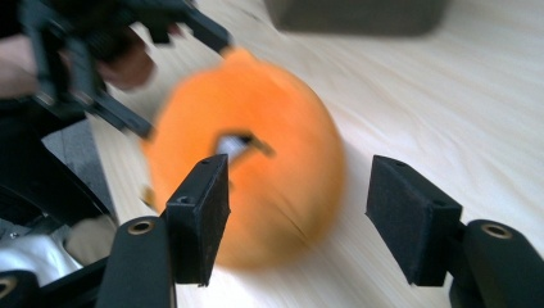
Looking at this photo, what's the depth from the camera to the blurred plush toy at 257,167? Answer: 15 centimetres
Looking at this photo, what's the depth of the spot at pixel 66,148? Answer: 150 centimetres
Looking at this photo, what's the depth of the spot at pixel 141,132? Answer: 18 centimetres
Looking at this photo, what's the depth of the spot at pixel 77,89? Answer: 18 centimetres
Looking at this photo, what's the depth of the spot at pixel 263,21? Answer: 38 centimetres
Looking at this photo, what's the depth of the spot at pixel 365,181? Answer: 21 centimetres
